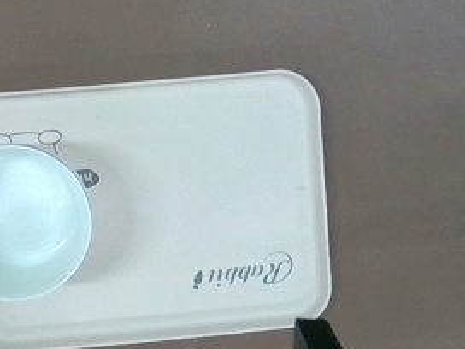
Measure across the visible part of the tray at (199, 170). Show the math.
Physical size ≈ 22.1 cm
Opposite edges: (131, 82), (153, 339)
Apparent size = √((153 - 131)² + (339 - 82)²) = 258 px
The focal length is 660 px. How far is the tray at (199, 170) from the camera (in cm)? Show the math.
Distance = focal length · physical size / apparent size = 660 · 22.1 / 258 = 56.5 cm
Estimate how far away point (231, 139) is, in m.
0.557
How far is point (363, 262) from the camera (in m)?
0.569
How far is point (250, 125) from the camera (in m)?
0.556
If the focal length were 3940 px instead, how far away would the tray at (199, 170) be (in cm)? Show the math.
Distance = focal length · physical size / apparent size = 3940 · 22.1 / 258 = 337.5 cm
